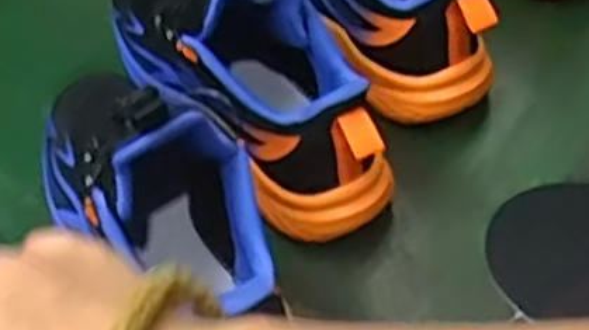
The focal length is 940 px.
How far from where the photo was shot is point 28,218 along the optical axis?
1.967 ft

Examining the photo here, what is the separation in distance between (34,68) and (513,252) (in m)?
0.428

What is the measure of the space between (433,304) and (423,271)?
2.2 centimetres

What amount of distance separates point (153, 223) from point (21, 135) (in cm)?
14.3

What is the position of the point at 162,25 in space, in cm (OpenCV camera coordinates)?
(-8.4, -8.8, 59.6)

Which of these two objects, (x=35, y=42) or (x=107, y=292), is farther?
(x=35, y=42)

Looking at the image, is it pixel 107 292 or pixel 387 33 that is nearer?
pixel 107 292

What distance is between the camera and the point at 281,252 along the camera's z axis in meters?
0.561

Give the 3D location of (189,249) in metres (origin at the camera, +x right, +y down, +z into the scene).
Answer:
(-0.063, 0.050, 0.555)

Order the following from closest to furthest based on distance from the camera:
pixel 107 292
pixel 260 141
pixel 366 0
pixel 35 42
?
pixel 107 292, pixel 260 141, pixel 366 0, pixel 35 42

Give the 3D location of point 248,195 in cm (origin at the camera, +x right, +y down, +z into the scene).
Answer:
(-2.4, 1.6, 47.5)

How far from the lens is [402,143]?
0.651 m

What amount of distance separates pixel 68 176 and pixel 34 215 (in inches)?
2.15

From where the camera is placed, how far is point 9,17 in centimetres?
74.9

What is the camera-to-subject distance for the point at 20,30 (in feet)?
2.418

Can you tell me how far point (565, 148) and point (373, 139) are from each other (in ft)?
0.584

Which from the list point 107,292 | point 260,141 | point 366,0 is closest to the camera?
point 107,292

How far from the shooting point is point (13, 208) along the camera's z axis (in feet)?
1.992

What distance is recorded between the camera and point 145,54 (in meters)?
0.626

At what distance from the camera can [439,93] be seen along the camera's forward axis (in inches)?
23.65

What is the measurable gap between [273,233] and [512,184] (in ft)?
0.496

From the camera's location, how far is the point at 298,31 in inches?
21.87

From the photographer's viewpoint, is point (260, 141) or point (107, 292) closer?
point (107, 292)
